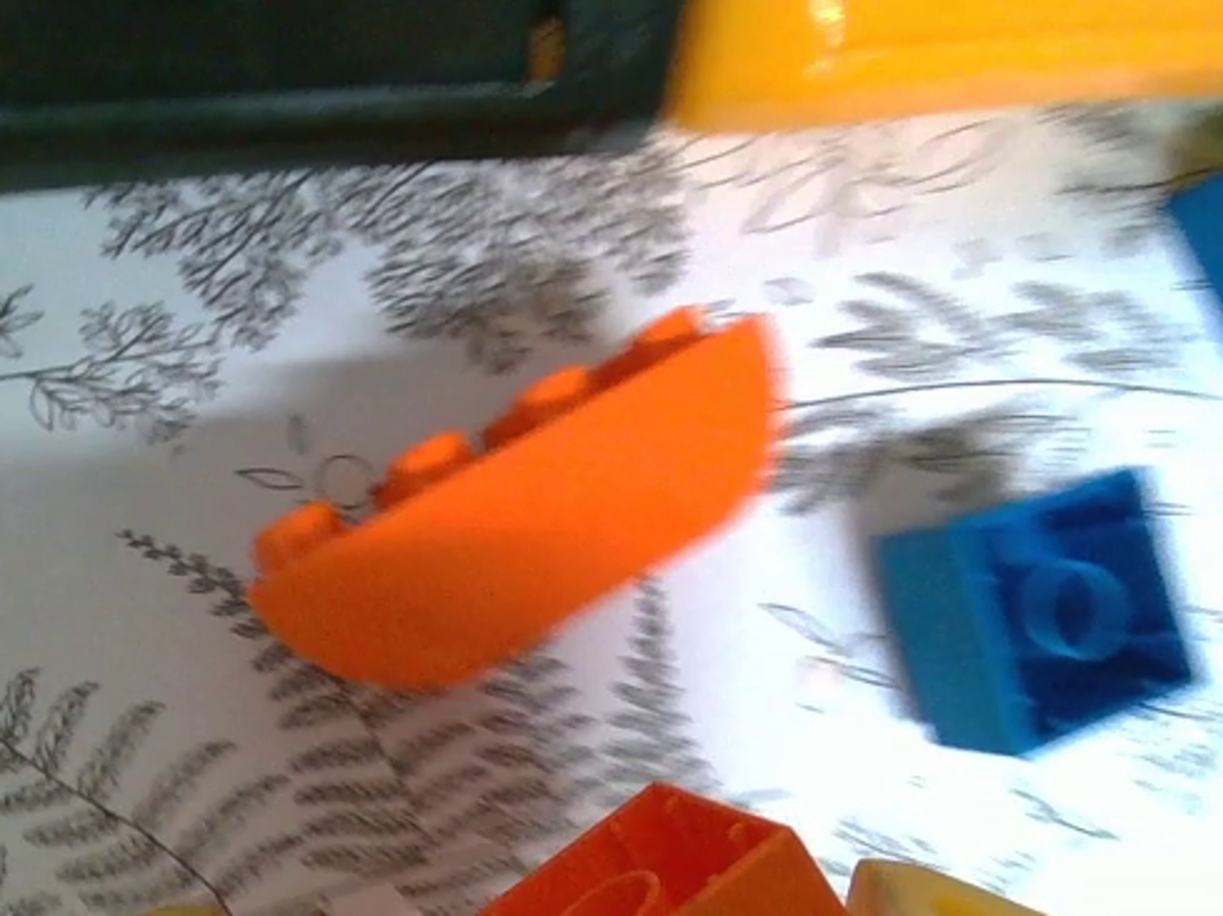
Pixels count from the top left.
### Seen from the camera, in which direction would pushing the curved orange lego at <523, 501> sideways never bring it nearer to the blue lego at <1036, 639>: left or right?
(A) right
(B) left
B

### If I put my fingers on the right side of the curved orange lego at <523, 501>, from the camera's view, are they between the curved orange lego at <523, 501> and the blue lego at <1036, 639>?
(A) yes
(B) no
A

